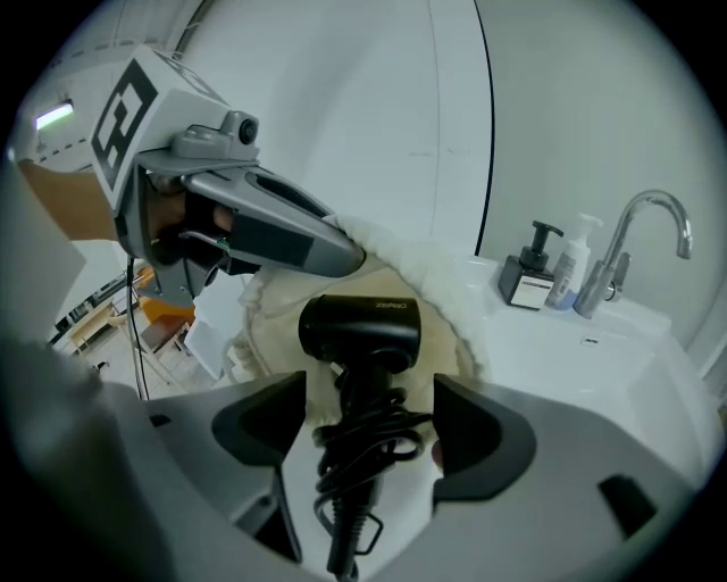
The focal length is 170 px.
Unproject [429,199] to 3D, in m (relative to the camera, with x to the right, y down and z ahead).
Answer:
(0.125, -0.183, 0.310)

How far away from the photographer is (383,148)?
29.5 cm

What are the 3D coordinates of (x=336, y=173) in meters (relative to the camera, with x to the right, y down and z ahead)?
(-0.075, -0.286, 0.367)

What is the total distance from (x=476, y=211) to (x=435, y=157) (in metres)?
0.130

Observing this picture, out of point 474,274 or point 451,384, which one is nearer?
point 451,384

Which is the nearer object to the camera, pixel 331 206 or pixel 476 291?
pixel 476 291

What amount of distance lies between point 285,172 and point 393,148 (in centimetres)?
33.7

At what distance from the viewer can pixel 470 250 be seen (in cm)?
32.1

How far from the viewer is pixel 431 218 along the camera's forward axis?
0.328 m

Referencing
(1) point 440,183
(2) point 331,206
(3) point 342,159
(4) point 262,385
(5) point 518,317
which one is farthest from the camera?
(2) point 331,206

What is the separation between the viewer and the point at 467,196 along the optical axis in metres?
0.275

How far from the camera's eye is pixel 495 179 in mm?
324

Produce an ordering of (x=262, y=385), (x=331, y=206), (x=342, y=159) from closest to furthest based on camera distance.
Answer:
(x=262, y=385)
(x=342, y=159)
(x=331, y=206)

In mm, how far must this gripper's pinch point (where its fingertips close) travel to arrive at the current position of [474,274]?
316

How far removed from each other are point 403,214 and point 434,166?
0.115 meters

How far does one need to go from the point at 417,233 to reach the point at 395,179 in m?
0.125

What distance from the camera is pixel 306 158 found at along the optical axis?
14.94 inches

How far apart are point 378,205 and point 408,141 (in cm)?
14.7

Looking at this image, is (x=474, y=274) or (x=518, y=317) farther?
(x=474, y=274)

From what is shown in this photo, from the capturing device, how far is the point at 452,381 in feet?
0.298

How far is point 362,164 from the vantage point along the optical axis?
0.330 metres

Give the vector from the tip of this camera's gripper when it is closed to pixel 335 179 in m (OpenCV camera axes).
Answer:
(-0.072, -0.328, 0.269)

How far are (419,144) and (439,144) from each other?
3.7cm

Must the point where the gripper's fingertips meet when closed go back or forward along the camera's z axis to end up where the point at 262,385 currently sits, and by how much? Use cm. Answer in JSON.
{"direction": "back", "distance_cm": 2.9}

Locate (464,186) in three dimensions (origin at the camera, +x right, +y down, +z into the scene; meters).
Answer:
(0.181, -0.195, 0.269)

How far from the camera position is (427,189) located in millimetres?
302

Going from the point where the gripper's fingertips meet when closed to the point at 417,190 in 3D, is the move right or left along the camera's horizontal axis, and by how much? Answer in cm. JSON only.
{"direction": "right", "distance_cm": 10.8}
